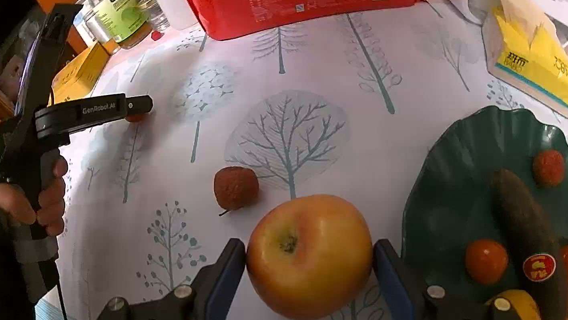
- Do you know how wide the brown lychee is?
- 1.2 inches
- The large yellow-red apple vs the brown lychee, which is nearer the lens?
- the large yellow-red apple
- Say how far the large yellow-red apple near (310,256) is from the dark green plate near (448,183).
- 4.2 inches
